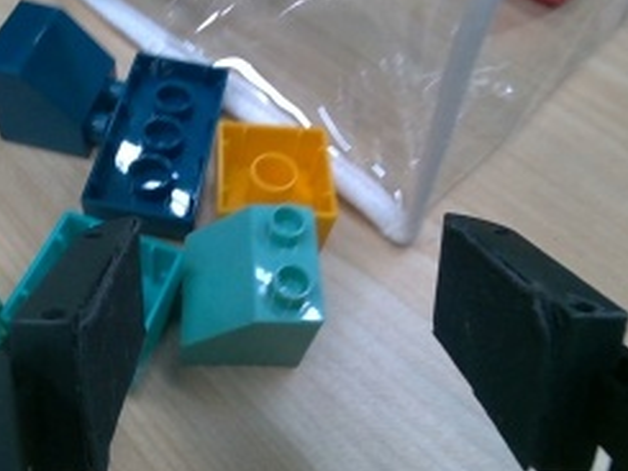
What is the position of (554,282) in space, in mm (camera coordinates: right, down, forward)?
(31, 6, 78)

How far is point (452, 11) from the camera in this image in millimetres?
251

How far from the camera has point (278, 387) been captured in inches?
5.68

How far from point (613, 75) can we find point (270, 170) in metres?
0.174

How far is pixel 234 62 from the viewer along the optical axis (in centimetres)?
20.3

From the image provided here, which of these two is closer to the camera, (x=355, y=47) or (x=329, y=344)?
(x=329, y=344)

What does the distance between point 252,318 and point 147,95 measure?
0.092 metres

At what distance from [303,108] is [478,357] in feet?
0.421

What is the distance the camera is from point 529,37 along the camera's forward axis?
0.251 m

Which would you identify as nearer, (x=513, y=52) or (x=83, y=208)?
(x=83, y=208)

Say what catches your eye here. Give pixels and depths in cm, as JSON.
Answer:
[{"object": "unlabelled teal brick", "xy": [255, 285], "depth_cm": 12.6}]

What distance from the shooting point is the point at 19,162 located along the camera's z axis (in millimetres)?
162

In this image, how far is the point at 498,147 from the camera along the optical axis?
21.0 centimetres

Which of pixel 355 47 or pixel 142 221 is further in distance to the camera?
pixel 355 47

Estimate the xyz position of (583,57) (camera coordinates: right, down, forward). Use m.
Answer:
(0.114, -0.077, 0.251)

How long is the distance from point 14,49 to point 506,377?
145 millimetres

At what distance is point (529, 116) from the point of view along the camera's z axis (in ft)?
0.730

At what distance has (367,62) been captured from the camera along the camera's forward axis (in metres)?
0.220
